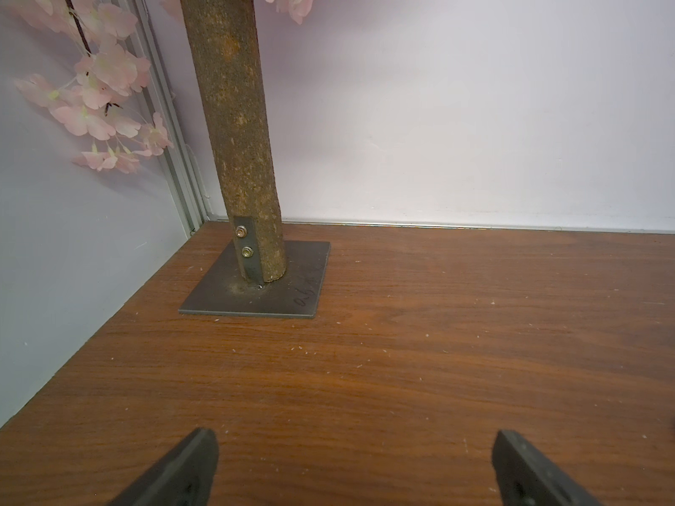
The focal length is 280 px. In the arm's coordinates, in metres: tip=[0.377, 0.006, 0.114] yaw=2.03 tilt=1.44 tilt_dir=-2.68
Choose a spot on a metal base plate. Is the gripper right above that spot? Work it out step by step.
Metal base plate: pixel (222, 294)
Spot straight below the gripper: below the picture
Error right in the picture ~ -0.147 m
Error up in the picture ~ 0.195 m
Picture right, in the arm's axes = (cos(yaw), sin(yaw)) = (cos(2.03), sin(2.03)) = (-0.443, 0.896)
Picture up, in the arm's axes = (-sin(yaw), cos(yaw)) = (-0.896, -0.443)
Move = error right * picture right + error up * picture up = -0.147 * (-0.443, 0.896) + 0.195 * (-0.896, -0.443) = (-0.110, -0.218) m
Goal = tip + move = (0.377, 0.006) + (-0.110, -0.218) = (0.267, -0.212) m
Distance to move = sqrt((-0.110)**2 + (-0.218)**2) = 0.244 m
Lined up (within 0.02 m)? 0.244 >= 0.02, so no
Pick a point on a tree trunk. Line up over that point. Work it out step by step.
Tree trunk: pixel (222, 30)
Spot straight below the gripper: below the picture
Error right in the picture ~ -0.092 m
Error up in the picture ~ 0.206 m
Picture right, in the arm's axes = (cos(yaw), sin(yaw)) = (cos(2.03), sin(2.03)) = (-0.443, 0.896)
Picture up, in the arm's axes = (-sin(yaw), cos(yaw)) = (-0.896, -0.443)
Move = error right * picture right + error up * picture up = -0.092 * (-0.443, 0.896) + 0.206 * (-0.896, -0.443) = (-0.144, -0.174) m
Goal = tip + move = (0.377, 0.006) + (-0.144, -0.174) = (0.233, -0.168) m
Distance to move = sqrt((-0.144)**2 + (-0.174)**2) = 0.226 m
Lined up already (within 0.02 m)? 0.226 >= 0.02, so no
